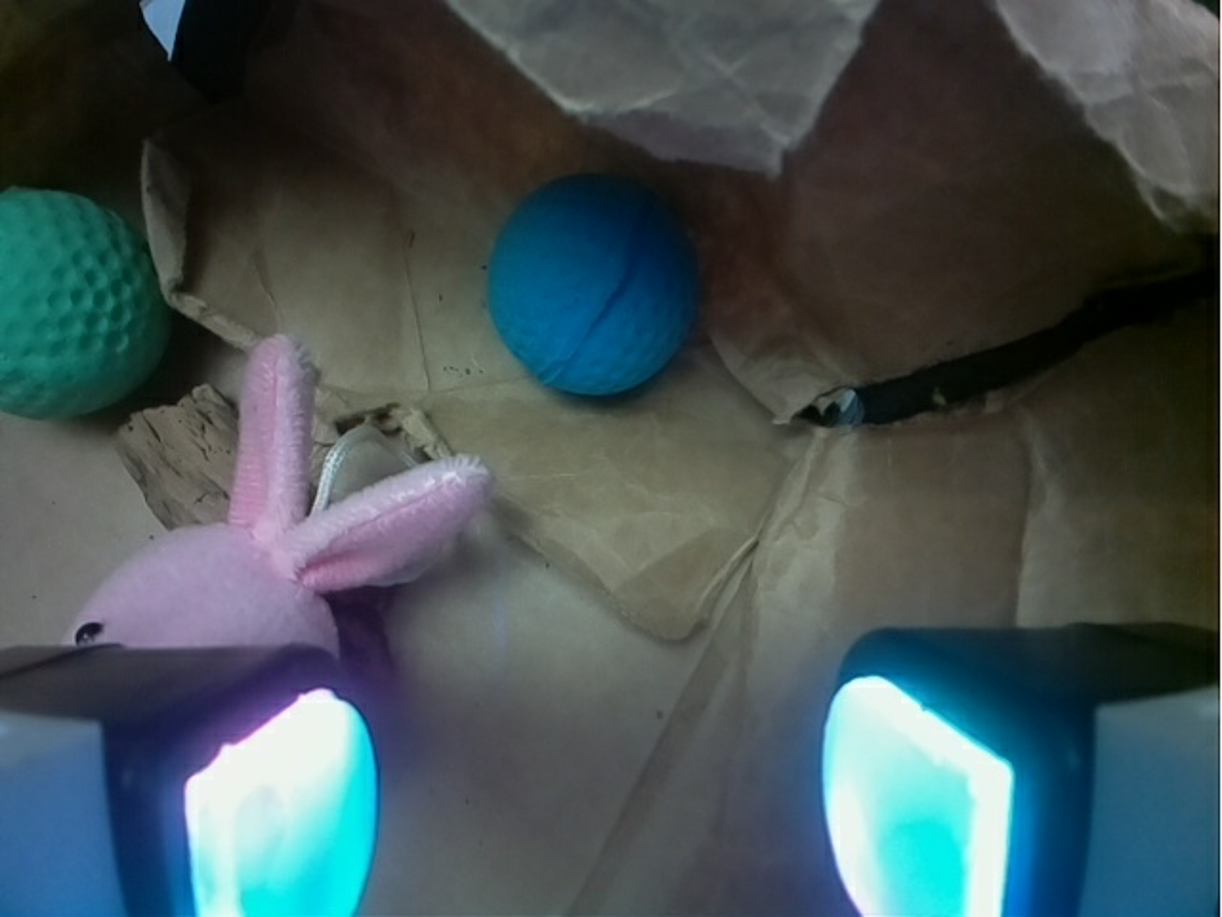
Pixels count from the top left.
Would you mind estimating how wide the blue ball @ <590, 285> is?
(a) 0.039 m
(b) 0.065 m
a
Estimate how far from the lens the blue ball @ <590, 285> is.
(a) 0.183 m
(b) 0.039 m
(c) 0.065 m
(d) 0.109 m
d
